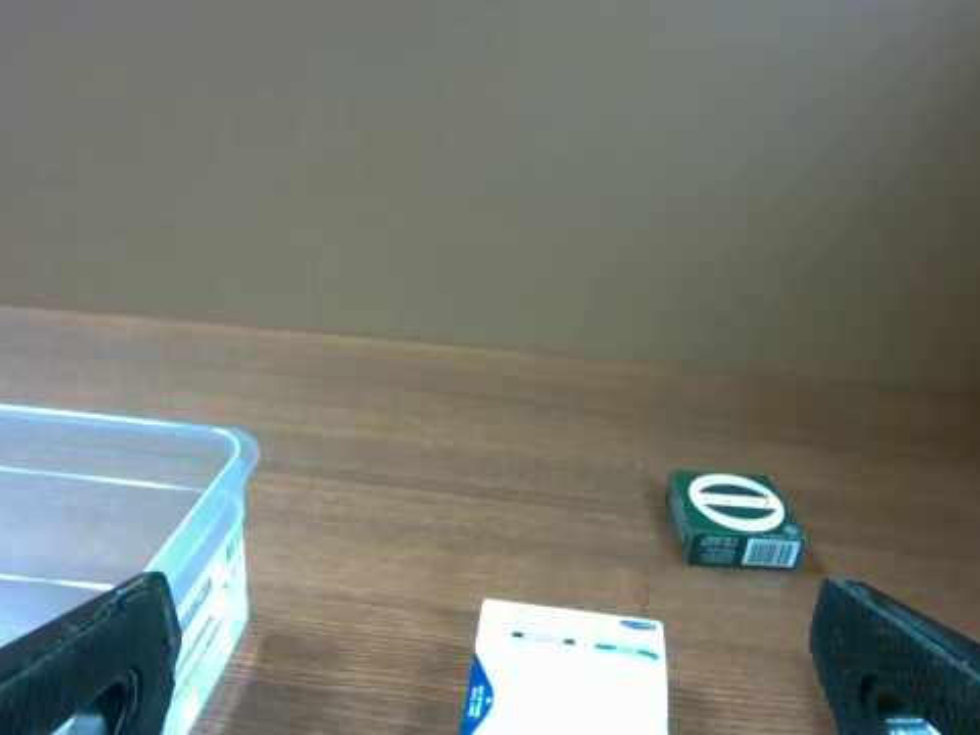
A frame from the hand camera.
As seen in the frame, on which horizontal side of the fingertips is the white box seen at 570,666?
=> Right.
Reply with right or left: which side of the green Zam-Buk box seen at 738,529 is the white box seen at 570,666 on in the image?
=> Left.
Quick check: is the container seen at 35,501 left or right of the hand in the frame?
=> Left.
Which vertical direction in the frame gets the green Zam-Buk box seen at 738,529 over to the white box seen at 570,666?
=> Down.
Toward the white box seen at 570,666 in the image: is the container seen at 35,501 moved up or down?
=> Down.
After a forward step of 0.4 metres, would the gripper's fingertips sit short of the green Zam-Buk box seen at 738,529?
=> No.
